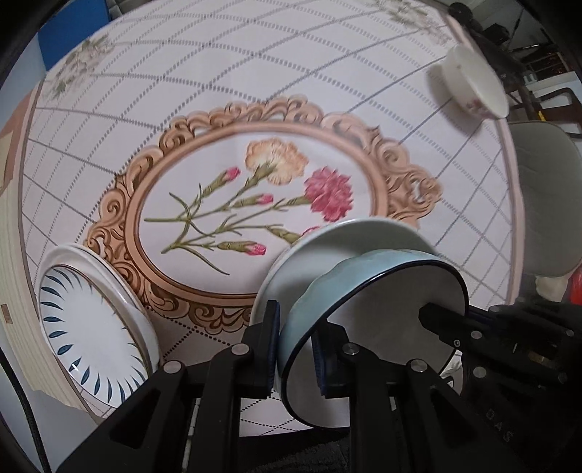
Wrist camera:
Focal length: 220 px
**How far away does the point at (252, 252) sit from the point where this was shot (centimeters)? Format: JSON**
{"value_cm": 19.5}

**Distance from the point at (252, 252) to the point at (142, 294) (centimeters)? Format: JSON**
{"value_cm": 12.7}

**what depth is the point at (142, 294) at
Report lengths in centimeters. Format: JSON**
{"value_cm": 18.7}

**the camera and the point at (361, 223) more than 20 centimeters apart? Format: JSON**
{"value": false}

